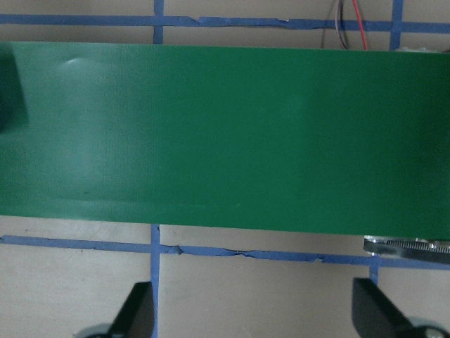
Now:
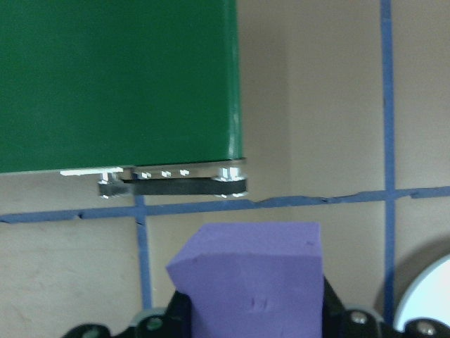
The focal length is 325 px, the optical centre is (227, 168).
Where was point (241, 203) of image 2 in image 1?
out of view
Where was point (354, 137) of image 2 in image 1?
out of view
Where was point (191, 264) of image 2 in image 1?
moved
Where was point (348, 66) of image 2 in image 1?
out of view
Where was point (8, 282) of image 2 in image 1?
[245, 308]
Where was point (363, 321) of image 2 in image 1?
on the gripper
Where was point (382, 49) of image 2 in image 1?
out of view
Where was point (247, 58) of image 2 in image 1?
out of view
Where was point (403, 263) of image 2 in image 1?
out of view
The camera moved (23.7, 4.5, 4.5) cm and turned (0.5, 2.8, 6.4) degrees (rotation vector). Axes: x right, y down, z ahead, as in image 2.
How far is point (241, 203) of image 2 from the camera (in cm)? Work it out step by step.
Match in image 1: out of view, so can't triangulate
Estimated depth ~ 31.3 cm
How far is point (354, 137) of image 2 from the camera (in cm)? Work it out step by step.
Match in image 1: out of view, so can't triangulate
Estimated depth ~ 30.6 cm
